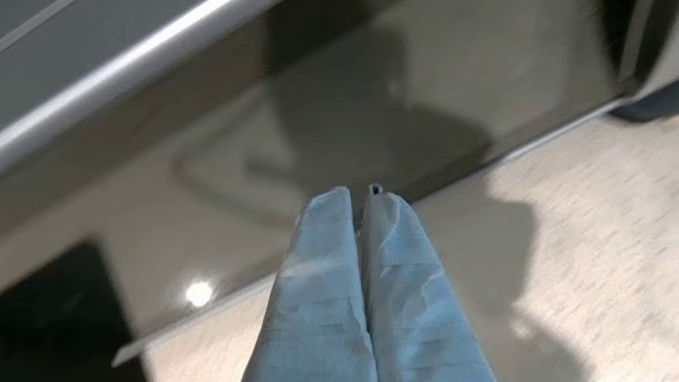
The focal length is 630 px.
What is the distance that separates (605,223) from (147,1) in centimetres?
30.4

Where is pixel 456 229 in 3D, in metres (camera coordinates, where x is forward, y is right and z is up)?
(0.403, 0.072, -0.024)

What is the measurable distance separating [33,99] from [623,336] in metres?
0.33

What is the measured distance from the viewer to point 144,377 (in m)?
0.44

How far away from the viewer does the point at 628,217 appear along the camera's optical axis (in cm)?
37.6

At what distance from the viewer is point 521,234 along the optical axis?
391 mm

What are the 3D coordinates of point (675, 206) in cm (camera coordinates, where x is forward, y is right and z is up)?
(37.1, 18.7, -1.0)

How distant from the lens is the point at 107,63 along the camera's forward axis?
167 millimetres

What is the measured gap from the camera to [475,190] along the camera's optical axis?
406 millimetres

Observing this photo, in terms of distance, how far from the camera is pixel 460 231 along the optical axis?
402mm

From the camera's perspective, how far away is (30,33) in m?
0.17

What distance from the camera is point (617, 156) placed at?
1.269 ft

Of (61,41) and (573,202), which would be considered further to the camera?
(573,202)

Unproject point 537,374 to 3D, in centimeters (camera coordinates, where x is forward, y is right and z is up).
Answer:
(37.0, 11.3, -10.6)

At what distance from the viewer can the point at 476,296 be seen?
390 millimetres

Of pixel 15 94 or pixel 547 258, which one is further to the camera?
pixel 547 258

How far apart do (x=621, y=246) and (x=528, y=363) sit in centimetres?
8.5

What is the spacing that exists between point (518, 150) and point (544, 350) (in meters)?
0.12

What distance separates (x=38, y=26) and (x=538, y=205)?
0.30 meters
